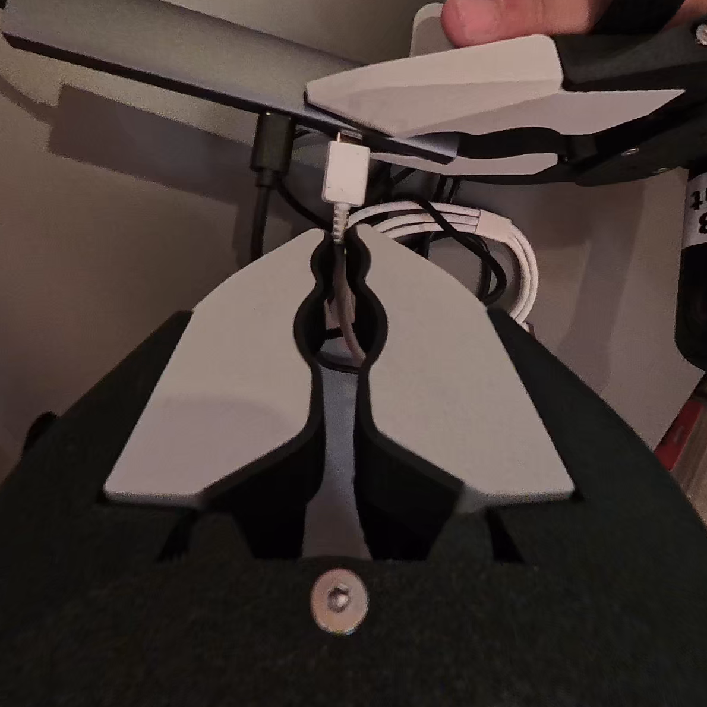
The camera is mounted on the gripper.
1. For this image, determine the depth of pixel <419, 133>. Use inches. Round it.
5 inches
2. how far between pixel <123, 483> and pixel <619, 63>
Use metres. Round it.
0.14 metres
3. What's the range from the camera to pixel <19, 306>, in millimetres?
153 millimetres
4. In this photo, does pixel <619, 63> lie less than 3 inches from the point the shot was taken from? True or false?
false
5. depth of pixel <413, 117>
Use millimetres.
118 millimetres
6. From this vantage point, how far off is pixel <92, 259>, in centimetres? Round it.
16 centimetres
